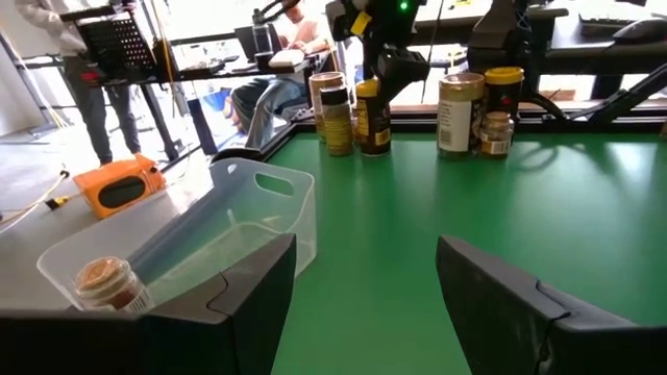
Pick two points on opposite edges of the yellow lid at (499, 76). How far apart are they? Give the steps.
Actual span ≈ 4.8 cm
Endpoints: (485, 76), (523, 76)
Span in pixels = 523 - 485 = 38 px
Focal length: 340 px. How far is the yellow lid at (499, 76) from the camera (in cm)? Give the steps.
Distance from the camera = focal length × actual span / span in pixels = 340 × 4.8 / 38 = 42.9 cm
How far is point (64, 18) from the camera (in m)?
1.908
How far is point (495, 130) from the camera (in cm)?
45.3
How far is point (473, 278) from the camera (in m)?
0.081
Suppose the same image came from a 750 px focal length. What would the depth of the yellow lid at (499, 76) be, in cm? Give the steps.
Distance from the camera = focal length × actual span / span in pixels = 750 × 4.8 / 38 = 94.7 cm
